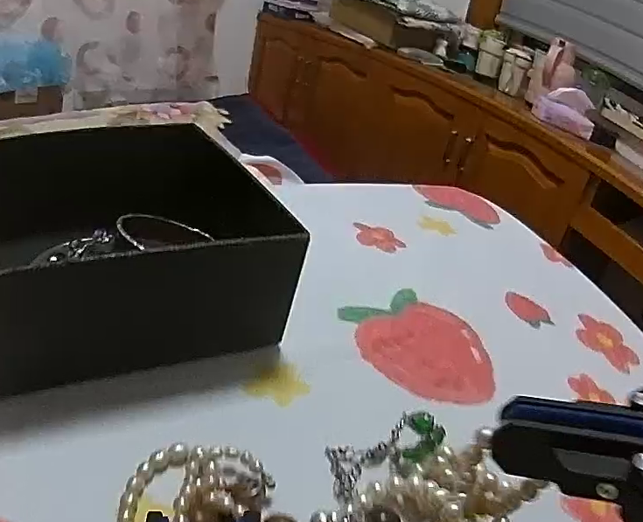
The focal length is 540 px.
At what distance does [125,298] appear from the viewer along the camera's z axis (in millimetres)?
177

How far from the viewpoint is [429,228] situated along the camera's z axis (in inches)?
15.36

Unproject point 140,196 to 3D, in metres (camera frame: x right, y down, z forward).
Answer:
(-0.098, -0.039, 0.288)

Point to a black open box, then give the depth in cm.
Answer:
[136, 290], 17.7 cm

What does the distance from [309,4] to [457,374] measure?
2.08 metres

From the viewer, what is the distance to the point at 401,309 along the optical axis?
0.29 meters

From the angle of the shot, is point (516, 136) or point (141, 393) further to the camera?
point (516, 136)

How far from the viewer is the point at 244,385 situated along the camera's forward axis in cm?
21.0

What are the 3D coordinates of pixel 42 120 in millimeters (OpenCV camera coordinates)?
(-650, -380, 1168)

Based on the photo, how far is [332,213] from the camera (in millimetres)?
365

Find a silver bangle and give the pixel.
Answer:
(162, 231)

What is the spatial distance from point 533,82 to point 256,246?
1.64m

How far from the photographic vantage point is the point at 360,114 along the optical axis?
5.973 ft

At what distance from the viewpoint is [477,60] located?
177.7cm

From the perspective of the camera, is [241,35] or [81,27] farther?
[241,35]

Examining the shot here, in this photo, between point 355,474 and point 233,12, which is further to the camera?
point 233,12

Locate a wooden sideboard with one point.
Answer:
(512, 150)

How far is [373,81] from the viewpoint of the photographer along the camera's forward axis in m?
1.75

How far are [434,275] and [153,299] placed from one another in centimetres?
19.7

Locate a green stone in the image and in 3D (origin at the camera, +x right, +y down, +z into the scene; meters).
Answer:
(421,427), at (0.043, 0.067, 0.216)

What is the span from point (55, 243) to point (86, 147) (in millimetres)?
55
